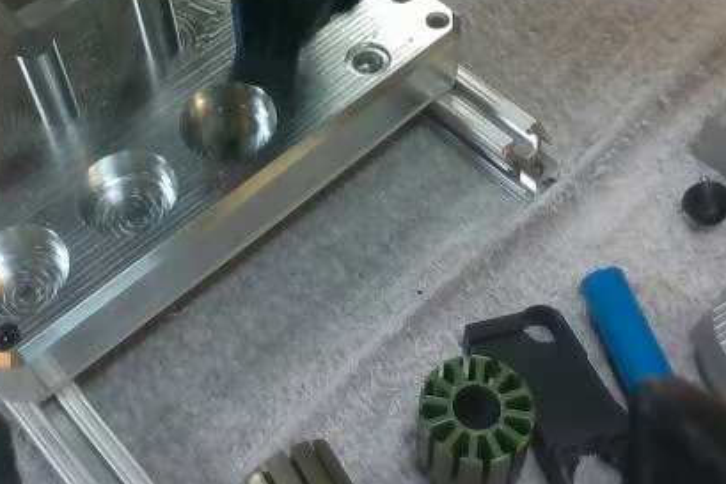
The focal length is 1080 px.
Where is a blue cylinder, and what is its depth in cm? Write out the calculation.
Position in the image: (632, 346)
Endpoints: (603, 337), (644, 317)
Apparent size = √((644 - 603)² + (337 - 317)²) = 46 px
Actual size ≈ 1.7 cm
Depth = focal length × actual size / apparent size = 1080 × 1.7 / 46 = 39.9 cm
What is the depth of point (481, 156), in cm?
46.9
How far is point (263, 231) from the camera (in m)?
0.437
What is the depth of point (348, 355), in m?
0.422
